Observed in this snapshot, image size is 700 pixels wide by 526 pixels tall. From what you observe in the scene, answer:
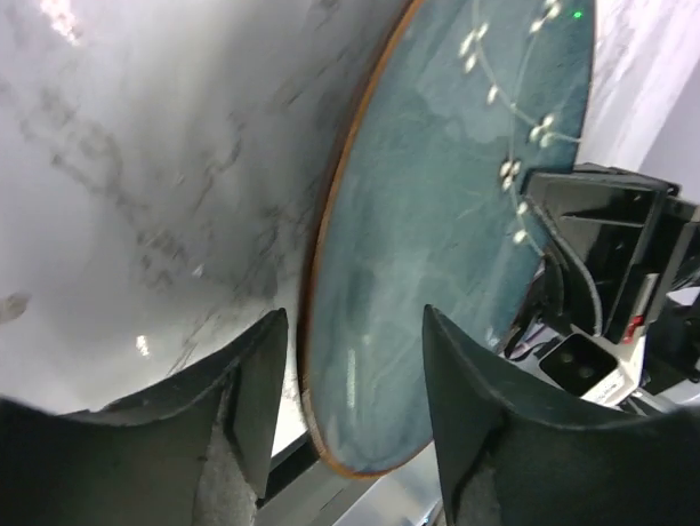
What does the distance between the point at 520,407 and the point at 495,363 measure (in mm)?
27

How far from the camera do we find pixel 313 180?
14.0 cm

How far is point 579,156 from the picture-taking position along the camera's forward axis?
0.346 meters

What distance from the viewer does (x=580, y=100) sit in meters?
0.229

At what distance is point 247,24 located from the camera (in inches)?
3.88

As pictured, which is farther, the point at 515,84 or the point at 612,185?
the point at 612,185

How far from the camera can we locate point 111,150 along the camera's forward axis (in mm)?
91

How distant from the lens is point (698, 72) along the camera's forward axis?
541 millimetres

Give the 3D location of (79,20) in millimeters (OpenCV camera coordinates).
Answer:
(-47, -42, 77)

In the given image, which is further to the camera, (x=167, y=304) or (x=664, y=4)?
(x=664, y=4)

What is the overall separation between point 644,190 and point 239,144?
0.761 feet

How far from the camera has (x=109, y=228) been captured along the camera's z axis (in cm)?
10.0

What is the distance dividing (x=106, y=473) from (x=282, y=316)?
8.9 centimetres

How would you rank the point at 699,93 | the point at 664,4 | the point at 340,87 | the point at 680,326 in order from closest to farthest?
1. the point at 340,87
2. the point at 664,4
3. the point at 680,326
4. the point at 699,93

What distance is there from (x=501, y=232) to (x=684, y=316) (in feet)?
0.646

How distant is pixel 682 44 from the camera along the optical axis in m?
0.413

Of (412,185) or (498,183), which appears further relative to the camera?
(498,183)

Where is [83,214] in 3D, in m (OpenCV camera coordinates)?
(-0.056, -0.010, 0.094)

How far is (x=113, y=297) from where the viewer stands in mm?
109

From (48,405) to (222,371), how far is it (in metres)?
0.055

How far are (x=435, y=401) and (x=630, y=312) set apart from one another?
0.210 m

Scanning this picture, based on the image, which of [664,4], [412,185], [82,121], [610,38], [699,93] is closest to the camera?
[82,121]

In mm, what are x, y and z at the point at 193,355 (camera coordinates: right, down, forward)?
(-49, 29, 141)
